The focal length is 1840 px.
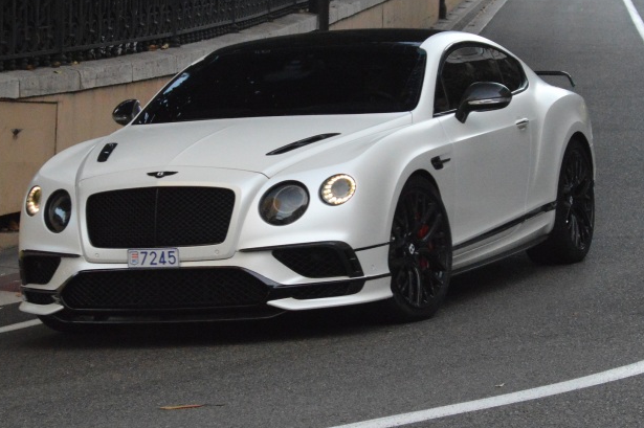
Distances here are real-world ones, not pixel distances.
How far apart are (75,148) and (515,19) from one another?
29.0 metres

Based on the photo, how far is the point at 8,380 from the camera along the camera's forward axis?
802 cm

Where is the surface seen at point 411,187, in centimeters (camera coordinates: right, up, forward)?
(43, 13, 889)

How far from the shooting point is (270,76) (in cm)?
983

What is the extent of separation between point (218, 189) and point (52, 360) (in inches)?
43.3

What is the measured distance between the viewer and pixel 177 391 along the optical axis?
24.7ft

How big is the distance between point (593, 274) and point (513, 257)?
950 mm

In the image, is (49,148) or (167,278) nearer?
(167,278)

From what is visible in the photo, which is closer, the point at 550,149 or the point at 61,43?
the point at 550,149

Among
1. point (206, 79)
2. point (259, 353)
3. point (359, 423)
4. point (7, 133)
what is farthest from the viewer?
point (7, 133)

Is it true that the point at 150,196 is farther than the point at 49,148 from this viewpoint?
No

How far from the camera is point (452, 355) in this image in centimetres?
808

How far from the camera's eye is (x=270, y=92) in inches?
382

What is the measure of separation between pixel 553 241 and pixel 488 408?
3749 mm

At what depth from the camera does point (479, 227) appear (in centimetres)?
959

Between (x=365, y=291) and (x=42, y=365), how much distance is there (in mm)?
1519

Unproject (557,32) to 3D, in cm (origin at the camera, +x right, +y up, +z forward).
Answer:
(431, 332, 3381)

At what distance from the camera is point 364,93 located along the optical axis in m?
9.53

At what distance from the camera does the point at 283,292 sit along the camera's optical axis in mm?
8357

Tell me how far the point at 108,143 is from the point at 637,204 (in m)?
5.06

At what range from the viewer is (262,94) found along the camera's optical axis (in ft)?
31.8

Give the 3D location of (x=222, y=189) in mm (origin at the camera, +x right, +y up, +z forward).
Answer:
(-453, 110, 8399)

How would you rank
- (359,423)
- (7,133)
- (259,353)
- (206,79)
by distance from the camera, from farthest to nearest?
(7,133) > (206,79) > (259,353) > (359,423)
